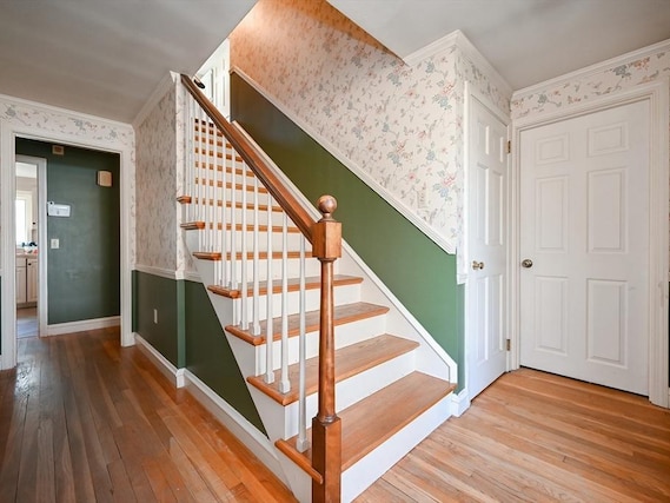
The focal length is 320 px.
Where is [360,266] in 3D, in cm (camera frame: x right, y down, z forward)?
(18, 11, 225)

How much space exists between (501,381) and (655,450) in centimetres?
82

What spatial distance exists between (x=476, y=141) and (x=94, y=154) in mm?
4046

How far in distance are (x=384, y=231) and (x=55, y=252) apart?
12.0ft

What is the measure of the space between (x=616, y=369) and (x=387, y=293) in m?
1.60

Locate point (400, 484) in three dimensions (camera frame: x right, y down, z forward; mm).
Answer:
(269, 955, 1304)

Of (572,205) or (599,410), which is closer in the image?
(599,410)

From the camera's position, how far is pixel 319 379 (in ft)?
3.65

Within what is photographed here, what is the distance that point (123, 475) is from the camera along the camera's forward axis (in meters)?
1.34

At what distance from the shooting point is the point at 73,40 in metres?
1.85

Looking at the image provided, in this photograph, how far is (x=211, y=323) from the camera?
74.6 inches

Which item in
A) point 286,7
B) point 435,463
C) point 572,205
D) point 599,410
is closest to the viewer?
point 435,463

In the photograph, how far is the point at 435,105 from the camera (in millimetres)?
1844

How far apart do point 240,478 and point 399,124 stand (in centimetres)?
206

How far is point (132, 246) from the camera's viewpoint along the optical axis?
3.05 meters

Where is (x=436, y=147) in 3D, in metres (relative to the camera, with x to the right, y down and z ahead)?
(0.58, -0.60, 1.84)

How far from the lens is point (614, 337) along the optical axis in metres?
2.14

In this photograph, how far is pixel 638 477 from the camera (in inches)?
53.6

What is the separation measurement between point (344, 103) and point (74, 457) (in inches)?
102

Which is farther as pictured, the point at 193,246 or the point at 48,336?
the point at 48,336

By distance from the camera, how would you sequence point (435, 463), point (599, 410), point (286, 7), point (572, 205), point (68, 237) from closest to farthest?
point (435, 463)
point (599, 410)
point (572, 205)
point (286, 7)
point (68, 237)

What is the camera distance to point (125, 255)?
3.02m

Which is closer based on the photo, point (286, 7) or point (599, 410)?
point (599, 410)
